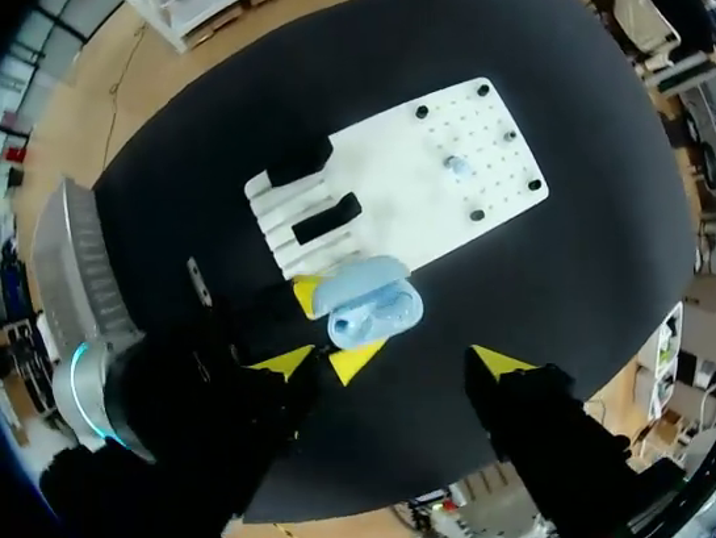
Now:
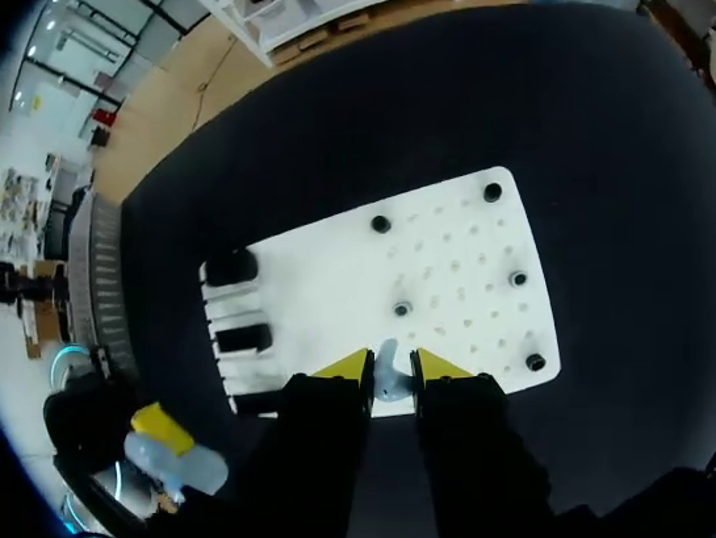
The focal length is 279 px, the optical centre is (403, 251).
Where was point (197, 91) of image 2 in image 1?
[109, 93]
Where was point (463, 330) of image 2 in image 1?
[488, 171]
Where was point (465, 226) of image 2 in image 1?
[472, 111]
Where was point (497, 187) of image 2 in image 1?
[486, 87]
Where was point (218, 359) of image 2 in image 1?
[282, 268]
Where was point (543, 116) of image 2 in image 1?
[499, 49]
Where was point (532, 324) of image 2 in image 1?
[525, 163]
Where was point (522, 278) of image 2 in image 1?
[512, 135]
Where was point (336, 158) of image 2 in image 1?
[372, 77]
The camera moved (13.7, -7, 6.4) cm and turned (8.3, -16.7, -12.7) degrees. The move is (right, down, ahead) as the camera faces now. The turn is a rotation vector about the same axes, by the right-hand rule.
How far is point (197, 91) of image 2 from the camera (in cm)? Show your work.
In image 1: (109, 93)
Lens distortion: too large to triangulate
Depth by eye ≈ 133.7 cm
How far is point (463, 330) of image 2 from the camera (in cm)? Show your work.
In image 1: (488, 171)
Lens distortion: small
With the camera's turn undone = (488, 171) rotated by (-8.3, 16.7, 12.7) degrees = (598, 237)
Parallax in x = 598 − 463 = 135 px
Pixels from centre = 598 − 403 = 195 px
Depth = (focal length × move right − pixels from centre × move ahead) ÷ parallax = (279 × 13.7 − 195 × 6.4) ÷ 135 = (3822.3 − 1248) ÷ 135 = 2574.3 ÷ 135 = 19.1 cm
